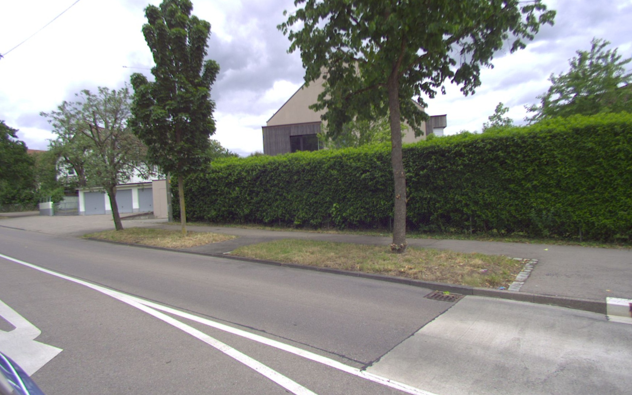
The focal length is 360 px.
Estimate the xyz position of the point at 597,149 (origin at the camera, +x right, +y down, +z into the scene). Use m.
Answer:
(6.56, -1.09, 8.69)

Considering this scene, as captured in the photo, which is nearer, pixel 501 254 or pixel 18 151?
pixel 501 254

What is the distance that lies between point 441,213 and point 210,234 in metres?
8.18

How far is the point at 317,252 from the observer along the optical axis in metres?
8.73

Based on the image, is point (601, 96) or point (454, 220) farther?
point (601, 96)

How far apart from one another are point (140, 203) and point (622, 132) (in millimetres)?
32854

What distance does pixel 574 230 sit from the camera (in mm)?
9158

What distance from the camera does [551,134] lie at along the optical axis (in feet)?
30.3

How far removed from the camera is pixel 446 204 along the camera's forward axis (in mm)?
10899

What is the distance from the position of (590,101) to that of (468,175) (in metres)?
10.8

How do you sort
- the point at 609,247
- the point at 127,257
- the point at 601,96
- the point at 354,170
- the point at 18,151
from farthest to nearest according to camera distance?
the point at 18,151, the point at 601,96, the point at 354,170, the point at 127,257, the point at 609,247

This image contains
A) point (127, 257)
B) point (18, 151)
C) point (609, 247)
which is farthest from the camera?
point (18, 151)

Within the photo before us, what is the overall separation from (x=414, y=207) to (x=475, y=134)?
269 centimetres

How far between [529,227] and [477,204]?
1434 millimetres

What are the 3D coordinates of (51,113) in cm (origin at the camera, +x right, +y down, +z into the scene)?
(-1005, -309, 1323)

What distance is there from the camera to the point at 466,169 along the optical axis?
412 inches

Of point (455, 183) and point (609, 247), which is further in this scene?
point (455, 183)

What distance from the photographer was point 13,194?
2014 inches

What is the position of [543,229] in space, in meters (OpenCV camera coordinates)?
(5.83, 0.78, 9.50)

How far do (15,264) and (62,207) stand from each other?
117 feet

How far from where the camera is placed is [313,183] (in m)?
13.7

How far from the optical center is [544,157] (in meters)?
9.32

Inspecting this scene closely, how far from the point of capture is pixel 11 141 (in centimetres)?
3590
